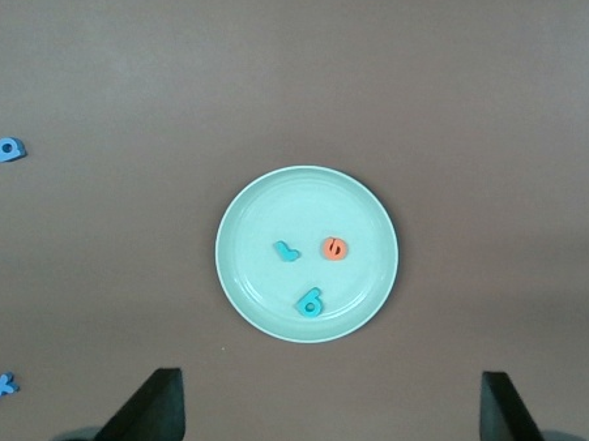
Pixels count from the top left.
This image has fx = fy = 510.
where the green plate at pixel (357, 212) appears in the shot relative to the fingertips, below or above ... above
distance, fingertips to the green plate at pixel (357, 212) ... 40 cm
